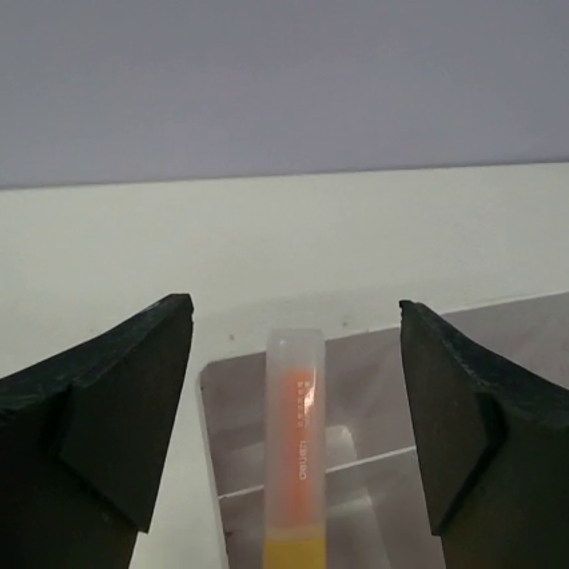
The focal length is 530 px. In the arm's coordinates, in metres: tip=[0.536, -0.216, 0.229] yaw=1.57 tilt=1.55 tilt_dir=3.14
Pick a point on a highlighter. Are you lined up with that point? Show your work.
Highlighter: at (294, 482)
Going straight down, the gripper lands at: (266, 403)
Error right in the image: about 0.013 m
Error up in the image: about -0.026 m
Image right, in the arm's axes = (cos(yaw), sin(yaw)) = (cos(1.57), sin(1.57)) = (0.001, 1.000)
Image up, in the arm's axes = (-sin(yaw), cos(yaw)) = (-1.000, 0.001)
Move = error right * image right + error up * image up = 0.013 * (0.001, 1.000) + (-0.026) * (-1.000, 0.001) = (0.026, 0.013) m
Goal = tip + move = (0.536, -0.216) + (0.026, 0.013) = (0.562, -0.203) m
Length of the move = sqrt(0.026^2 + 0.013^2) = 0.029 m
Lined up (within 0.02 m)? 0.029 >= 0.02, so no
